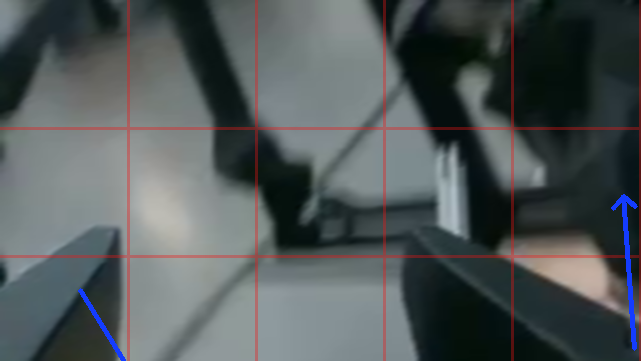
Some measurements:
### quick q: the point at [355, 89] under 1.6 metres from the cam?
Nope.

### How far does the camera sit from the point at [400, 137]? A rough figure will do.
3.2 metres.

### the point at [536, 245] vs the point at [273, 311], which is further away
The point at [273, 311].

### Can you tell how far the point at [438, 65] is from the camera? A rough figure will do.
0.7 metres.

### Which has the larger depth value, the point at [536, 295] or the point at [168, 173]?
The point at [168, 173].

